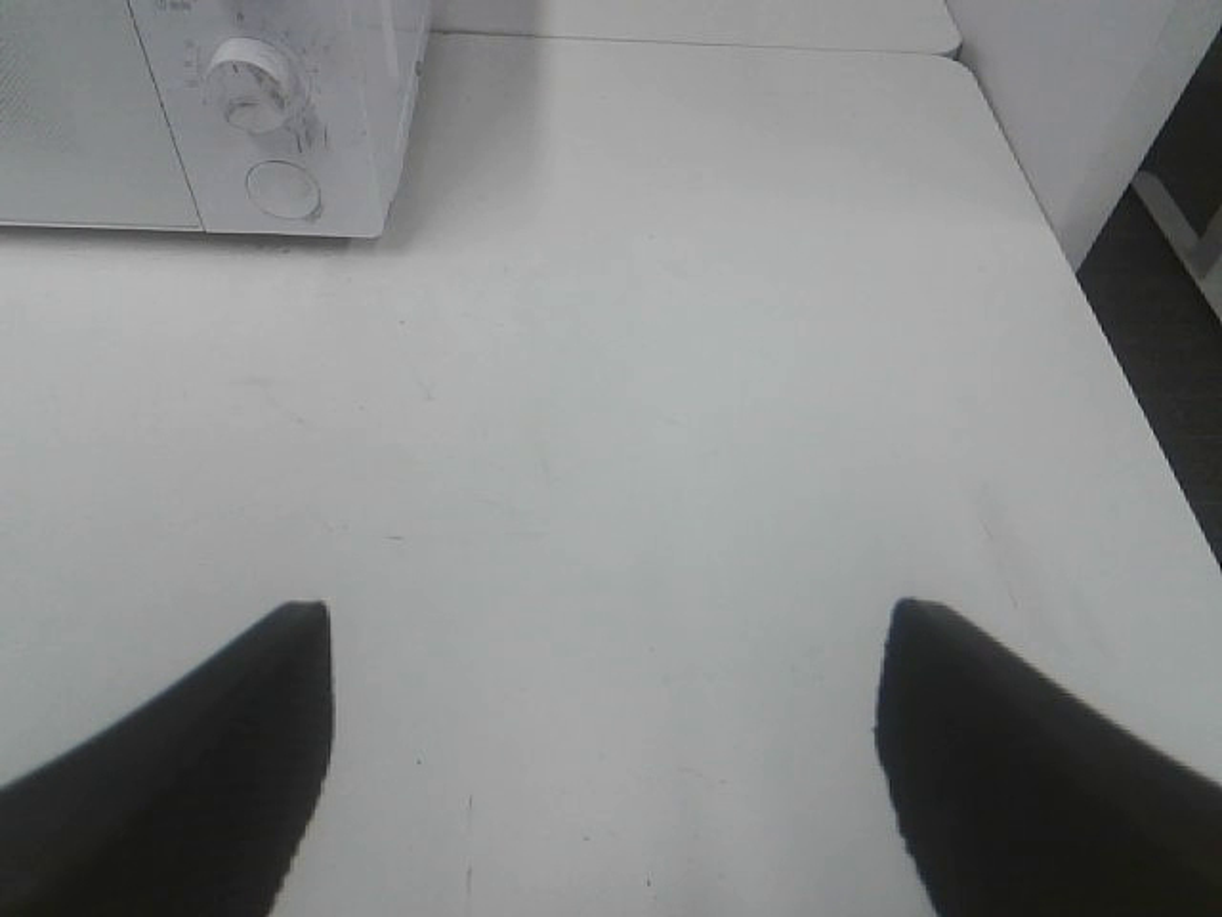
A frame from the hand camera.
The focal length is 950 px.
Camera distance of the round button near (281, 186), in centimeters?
48 centimeters

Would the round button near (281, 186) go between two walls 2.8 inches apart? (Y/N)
Y

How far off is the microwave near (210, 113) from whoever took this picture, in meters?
0.45 meters

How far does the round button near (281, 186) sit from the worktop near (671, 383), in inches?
9 inches

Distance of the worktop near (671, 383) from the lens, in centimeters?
47 centimeters

